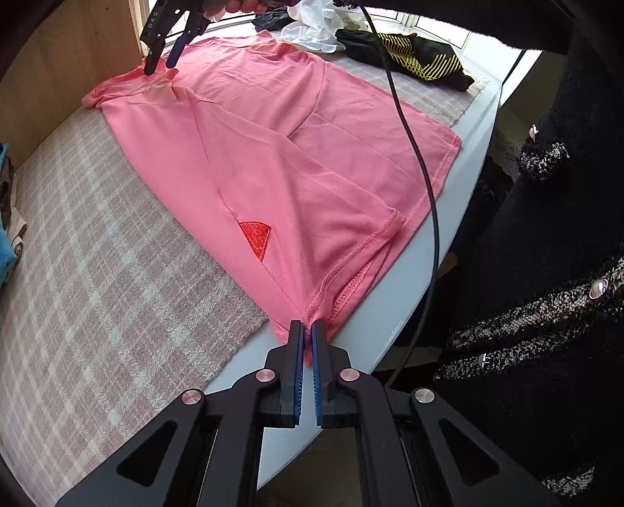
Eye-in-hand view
The surface at (211, 295) vs the surface at (236, 110), which is nearer the lens?
The surface at (211, 295).
What distance separates the surface at (295, 231) from the pink T-shirt at (281, 148)?
89 millimeters.
From where this photo was taken, how far away is the surface at (301, 332)?
110 millimeters.
The pink T-shirt at (281, 148) is how far from the camera?
200 millimeters.
Could you check which is nearer to the camera, the surface at (229, 107) or the surface at (312, 81)?
The surface at (229, 107).
How far off is the surface at (312, 81) from the surface at (387, 398)?
350 millimeters.
